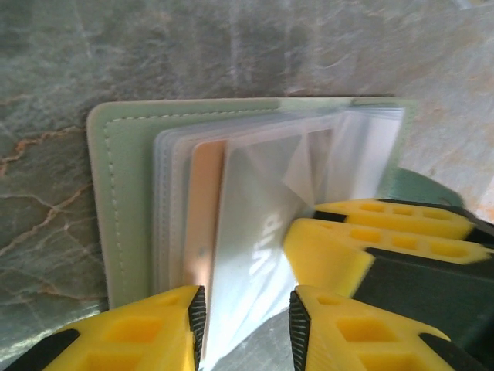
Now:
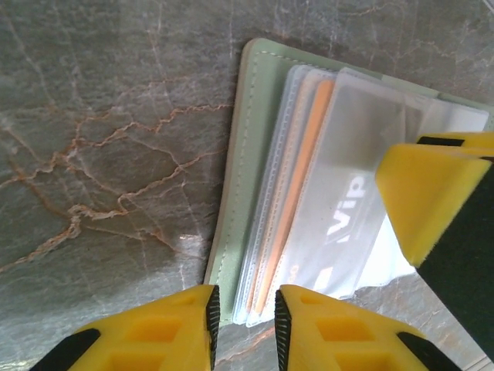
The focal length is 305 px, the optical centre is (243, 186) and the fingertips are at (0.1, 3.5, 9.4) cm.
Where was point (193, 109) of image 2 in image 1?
[51, 135]
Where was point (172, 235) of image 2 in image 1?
[70, 284]
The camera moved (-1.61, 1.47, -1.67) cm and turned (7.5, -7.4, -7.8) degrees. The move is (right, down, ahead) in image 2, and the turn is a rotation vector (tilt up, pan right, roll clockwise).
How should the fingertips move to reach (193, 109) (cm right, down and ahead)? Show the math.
In image 1: (51, 135)
Lens distortion: small
Corrected for the turn = (51, 135) rotated by (-7.5, 7.4, 7.8) degrees = (110, 157)
Disparity in x = 110 - 193 = -83 px
Pixels from centre = 110 - 243 = -133 px
Depth = (focal length * move right - pixels from centre * move ahead) / disparity = (305 * (-1.61) - (-133) * (-1.67)) / (-83) = (-491.05 - 222.11) / (-83) = -713.16 / (-83) = 8.6 cm
Right of the camera = (x - centre x) * depth / focal length = (193 - 243) * 8.6 / 305 = -1.4 cm
Down from the camera = (y - centre y) * depth / focal length = (109 - 186) * 8.6 / 305 = -2.2 cm
From the fingertips = (right, down, depth) - fingertips = (-1.4, -2.2, 8.6) - (0.1, 3.5, 9.4) = (-1.5, -5.7, -0.8) cm
Would the fingertips close on that exact spot? no
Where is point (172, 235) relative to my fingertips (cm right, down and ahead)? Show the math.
In image 1: (70, 284)
Lens distortion: small
Corrected for the turn = (70, 284) rotated by (-7.5, 7.4, 7.8) degrees = (98, 300)
Disparity in x = 98 - 172 = -74 px
Pixels from centre = 98 - 243 = -145 px
Depth = (focal length * move right - pixels from centre * move ahead) / disparity = (305 * (-1.61) - (-145) * (-1.67)) / (-74) = (-491.05 - 242.15) / (-74) = -733.2 / (-74) = 9.9 cm
Right of the camera = (x - centre x) * depth / focal length = (172 - 243) * 9.9 / 305 = -2.3 cm
Down from the camera = (y - centre y) * depth / focal length = (235 - 186) * 9.9 / 305 = 1.6 cm
From the fingertips = (right, down, depth) - fingertips = (-2.3, 1.6, 9.9) - (0.1, 3.5, 9.4) = (-2.4, -1.9, 0.5) cm
Would the fingertips close on that exact spot? maybe
